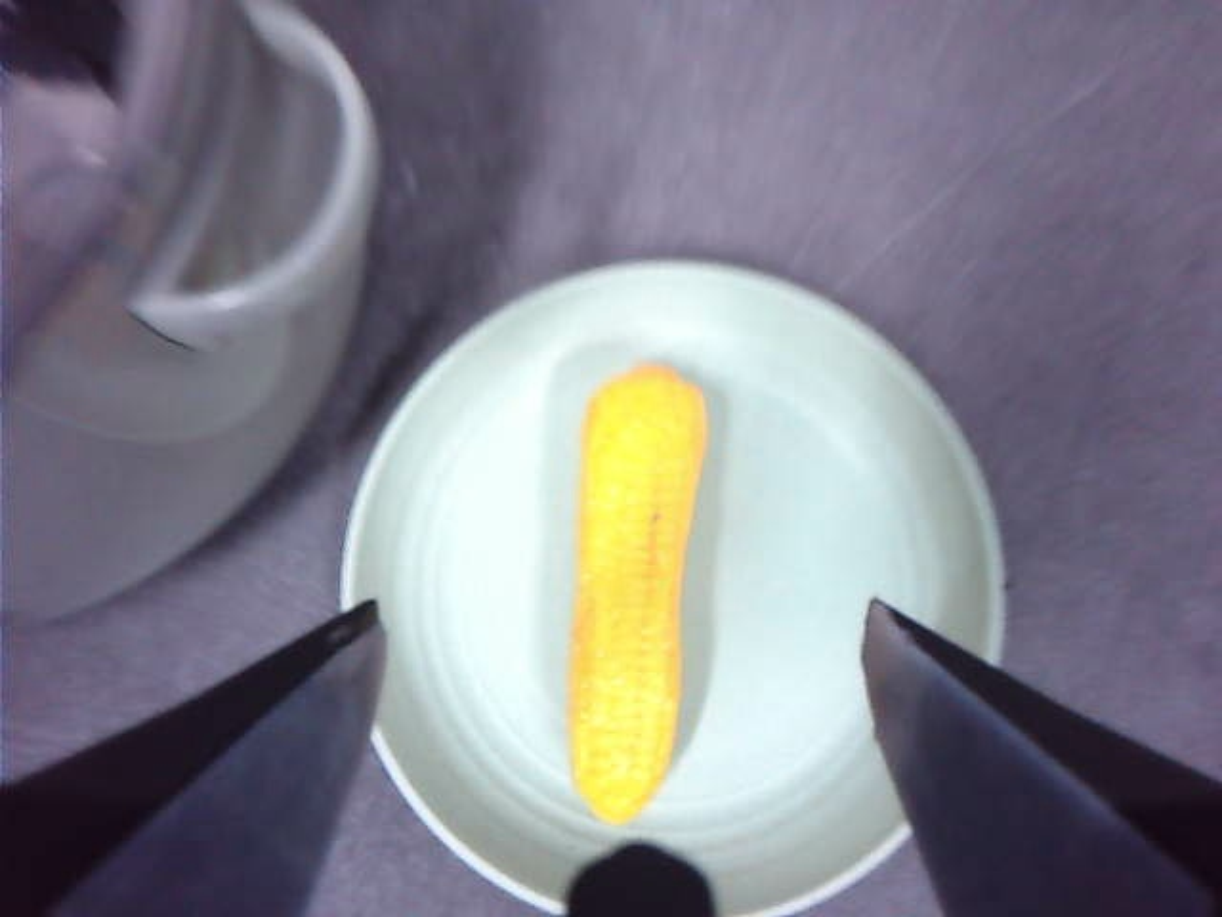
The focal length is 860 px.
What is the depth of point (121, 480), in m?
0.20
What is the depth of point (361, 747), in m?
0.09
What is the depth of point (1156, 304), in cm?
30.5
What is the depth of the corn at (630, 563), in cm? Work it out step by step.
True size: about 13.4 cm
Edges: (605, 820), (651, 365)
Size in pixels = sqrt((651 - 605)^2 + (820 - 365)^2) = 457 px
Distance = focal length * true size / size in pixels = 860 * 13.4 / 457 = 25.2 cm
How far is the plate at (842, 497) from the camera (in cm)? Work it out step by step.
True size: about 19.9 cm
Edges: (342, 588), (1001, 588)
Size in pixels = 1001 - 342 = 659 px
Distance = focal length * true size / size in pixels = 860 * 19.9 / 659 = 26.0 cm
